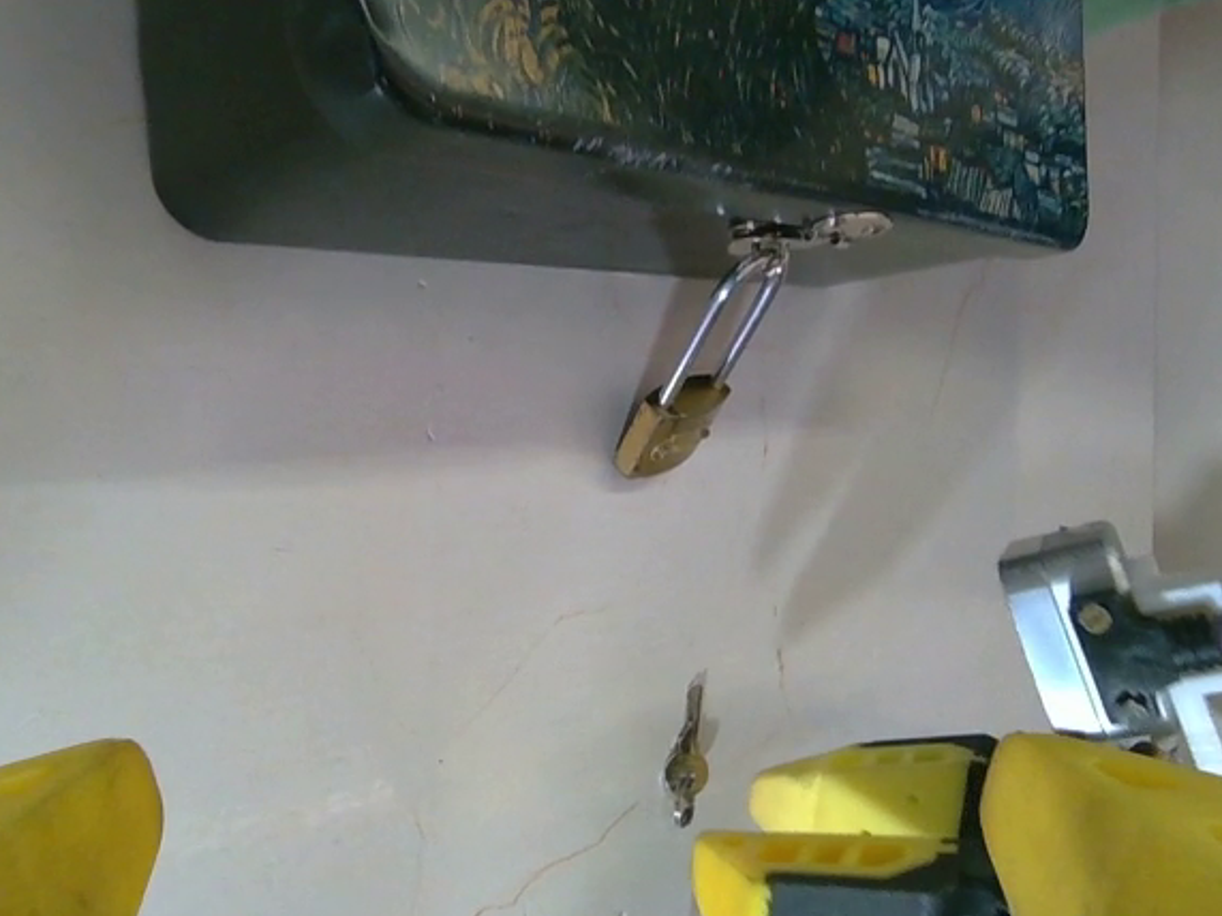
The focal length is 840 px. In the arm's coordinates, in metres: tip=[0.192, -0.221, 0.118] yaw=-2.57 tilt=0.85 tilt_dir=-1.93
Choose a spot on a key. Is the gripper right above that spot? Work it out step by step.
Key: pixel (685, 769)
Where the gripper would land: (220, 647)
Error right in the image ~ 0.143 m
Error up in the image ~ -0.057 m
Image right, in the arm's axes = (cos(yaw), sin(yaw)) = (cos(-2.57), sin(-2.57)) = (-0.841, -0.541)
Image up, in the arm's axes = (-sin(yaw), cos(yaw)) = (0.541, -0.841)
Move = error right * image right + error up * image up = 0.143 * (-0.841, -0.541) + (-0.057) * (0.541, -0.841) = (-0.151, -0.029) m
New position = tip + move = (0.192, -0.221) + (-0.151, -0.029) = (0.041, -0.250) m
Distance to move = sqrt((-0.151)**2 + (-0.029)**2) = 0.154 m
Lined up (within 0.02 m)? 0.154 >= 0.02, so no
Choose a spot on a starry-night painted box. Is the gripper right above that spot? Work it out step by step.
Starry-night painted box: pixel (546, 110)
Where the gripper would land: (220, 647)
Error right in the image ~ 0.014 m
Error up in the image ~ 0.086 m
Image right, in the arm's axes = (cos(yaw), sin(yaw)) = (cos(-2.57), sin(-2.57)) = (-0.841, -0.541)
Image up, in the arm's axes = (-sin(yaw), cos(yaw)) = (0.541, -0.841)
Move = error right * image right + error up * image up = 0.014 * (-0.841, -0.541) + 0.086 * (0.541, -0.841) = (0.035, -0.080) m
New position = tip + move = (0.192, -0.221) + (0.035, -0.080) = (0.227, -0.301) m
Distance to move = sqrt(0.035**2 + (-0.080)**2) = 0.087 m
Lined up (within 0.02 m)? 0.087 >= 0.02, so no
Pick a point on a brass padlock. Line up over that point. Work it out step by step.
Brass padlock: pixel (666, 426)
Where the gripper would land: (220, 647)
Error right in the image ~ 0.108 m
Error up in the image ~ 0.048 m
Image right, in the arm's axes = (cos(yaw), sin(yaw)) = (cos(-2.57), sin(-2.57)) = (-0.841, -0.541)
Image up, in the arm's axes = (-sin(yaw), cos(yaw)) = (0.541, -0.841)
Move = error right * image right + error up * image up = 0.108 * (-0.841, -0.541) + 0.048 * (0.541, -0.841) = (-0.065, -0.099) m
New position = tip + move = (0.192, -0.221) + (-0.065, -0.099) = (0.127, -0.320) m
Distance to move = sqrt((-0.065)**2 + (-0.099)**2) = 0.118 m
Lined up to begin with (within 0.02 m)? 0.118 >= 0.02, so no
